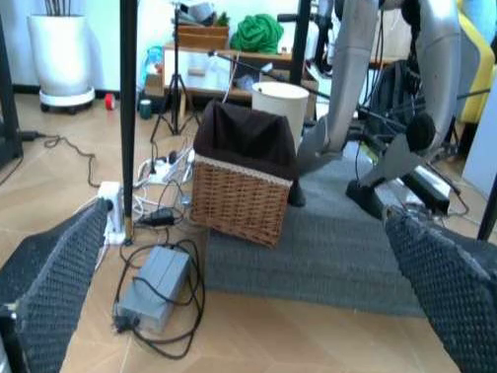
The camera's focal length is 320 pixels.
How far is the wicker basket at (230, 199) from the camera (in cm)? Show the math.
Real span ≈ 28.4 cm
Opposite edges: (193, 189), (283, 214)
Span in pixels = sqrt((283 - 193)^2 + (214 - 189)^2) = 93 px
Depth = focal length * real span / span in pixels = 320 * 28.4 / 93 = 97.7 cm
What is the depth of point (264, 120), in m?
1.282
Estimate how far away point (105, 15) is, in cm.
243.1
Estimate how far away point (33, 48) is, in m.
2.155
